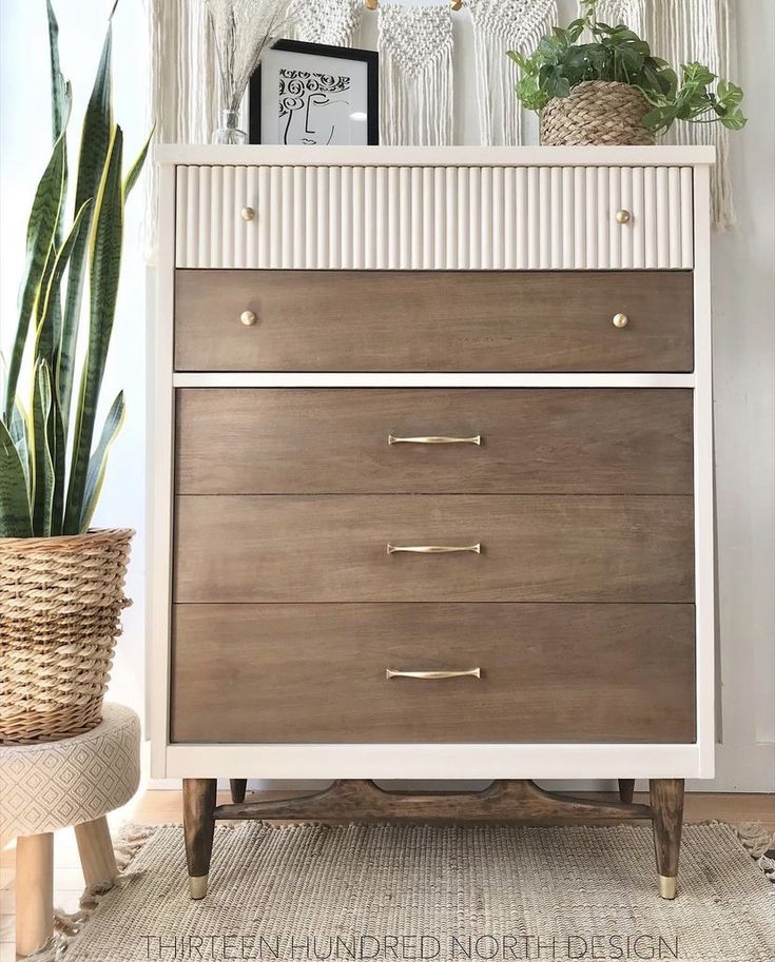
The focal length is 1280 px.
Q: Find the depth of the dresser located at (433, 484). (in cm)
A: Approximately 203.7 centimeters.
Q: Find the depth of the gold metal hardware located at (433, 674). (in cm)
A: Approximately 201.8 centimeters.
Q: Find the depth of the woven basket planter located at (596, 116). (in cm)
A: Approximately 215.1 centimeters.
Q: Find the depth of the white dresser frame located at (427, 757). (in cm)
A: Approximately 201.3 centimeters.
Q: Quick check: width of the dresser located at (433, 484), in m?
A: 0.881 meters, roughly.
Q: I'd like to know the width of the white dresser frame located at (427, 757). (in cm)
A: Just about 89.2 centimeters.
